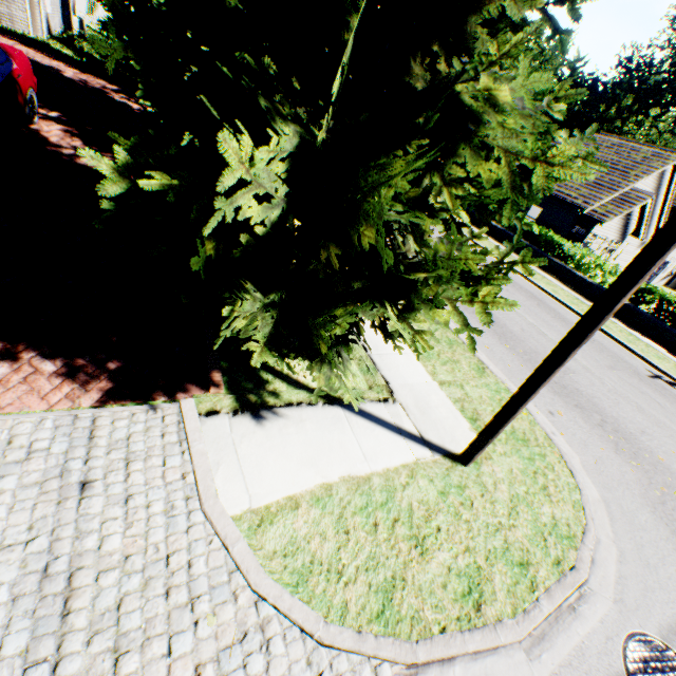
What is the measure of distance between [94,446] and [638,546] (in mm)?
7676

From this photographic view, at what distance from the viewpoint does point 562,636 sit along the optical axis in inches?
149

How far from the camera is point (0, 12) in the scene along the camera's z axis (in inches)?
574

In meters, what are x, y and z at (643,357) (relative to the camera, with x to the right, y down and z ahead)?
(11.22, 0.72, 12.41)

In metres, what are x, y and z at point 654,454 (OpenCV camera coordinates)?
(6.95, 2.56, 7.43)

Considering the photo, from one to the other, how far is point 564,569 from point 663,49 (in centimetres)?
10323

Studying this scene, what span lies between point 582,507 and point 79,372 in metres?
7.54

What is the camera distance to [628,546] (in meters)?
5.10

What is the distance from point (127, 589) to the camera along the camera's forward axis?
113 inches

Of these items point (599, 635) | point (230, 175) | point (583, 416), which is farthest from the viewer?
point (583, 416)

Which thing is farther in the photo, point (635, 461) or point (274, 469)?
point (635, 461)

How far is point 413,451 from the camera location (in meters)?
5.08

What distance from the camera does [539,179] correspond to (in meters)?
2.84

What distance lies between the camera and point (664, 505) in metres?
6.16

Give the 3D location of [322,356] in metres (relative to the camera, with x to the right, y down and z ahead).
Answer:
(-0.20, 0.24, 4.34)

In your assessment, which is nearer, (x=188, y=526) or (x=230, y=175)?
(x=230, y=175)

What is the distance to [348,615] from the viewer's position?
3.19 meters

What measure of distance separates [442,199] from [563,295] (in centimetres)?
1468

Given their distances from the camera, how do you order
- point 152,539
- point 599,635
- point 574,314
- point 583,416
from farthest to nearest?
1. point 574,314
2. point 583,416
3. point 599,635
4. point 152,539

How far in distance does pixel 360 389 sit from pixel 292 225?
3.29 metres

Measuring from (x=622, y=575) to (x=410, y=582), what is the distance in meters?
3.39

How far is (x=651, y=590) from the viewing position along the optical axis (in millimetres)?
4609

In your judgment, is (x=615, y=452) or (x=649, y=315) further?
(x=649, y=315)
